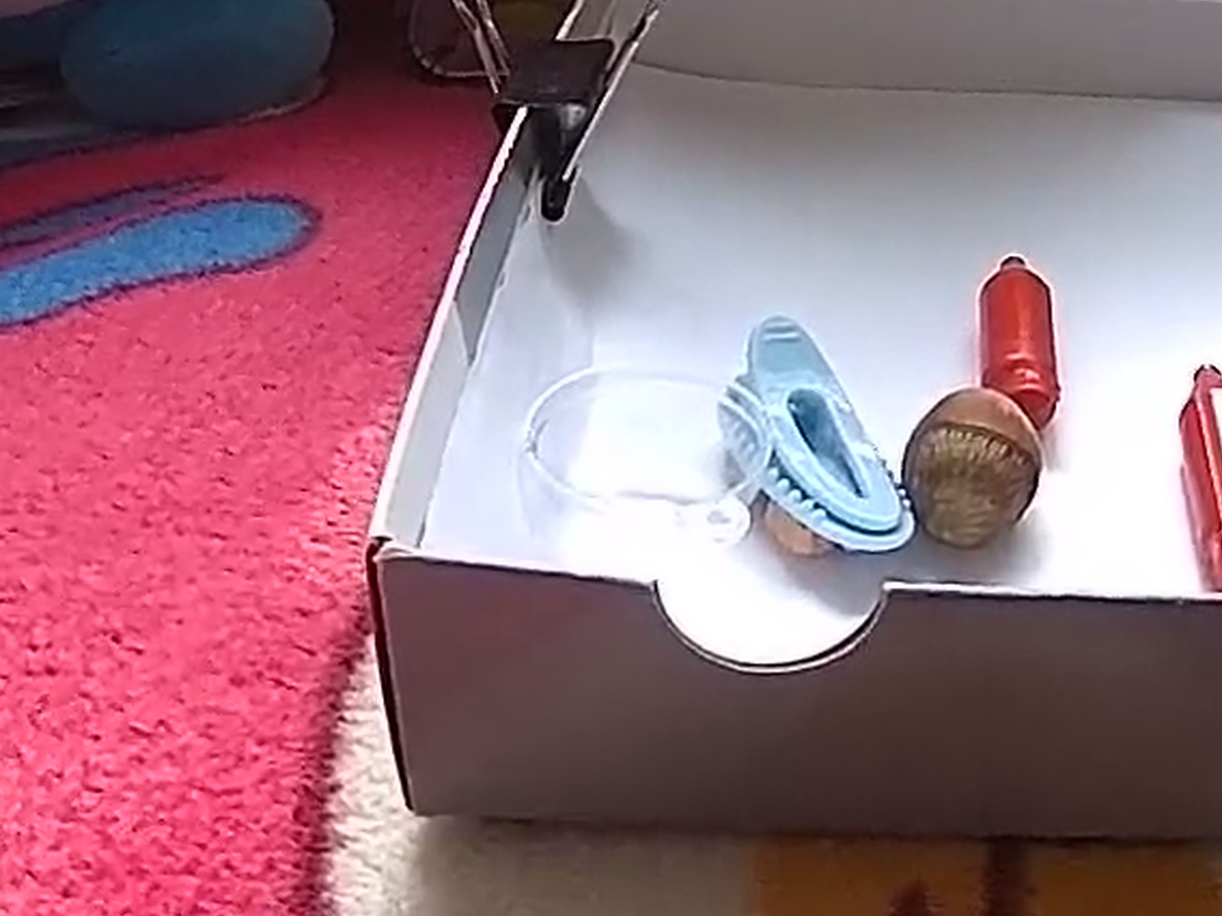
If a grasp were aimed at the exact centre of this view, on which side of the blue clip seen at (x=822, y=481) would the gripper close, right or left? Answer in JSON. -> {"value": "left"}
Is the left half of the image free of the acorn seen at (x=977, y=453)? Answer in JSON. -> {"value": "yes"}
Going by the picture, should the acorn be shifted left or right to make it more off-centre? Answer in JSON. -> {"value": "right"}
